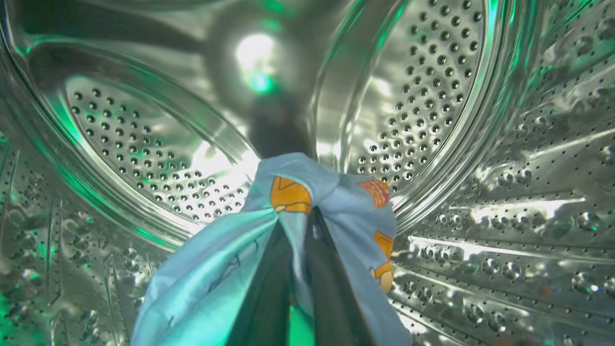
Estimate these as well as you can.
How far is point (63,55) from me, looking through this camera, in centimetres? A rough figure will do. about 22cm
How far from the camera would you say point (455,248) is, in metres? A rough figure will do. about 0.25m
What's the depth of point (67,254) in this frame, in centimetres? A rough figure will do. about 23cm
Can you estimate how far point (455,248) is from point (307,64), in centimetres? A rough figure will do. about 25cm
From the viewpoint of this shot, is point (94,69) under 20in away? yep
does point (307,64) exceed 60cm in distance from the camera nope
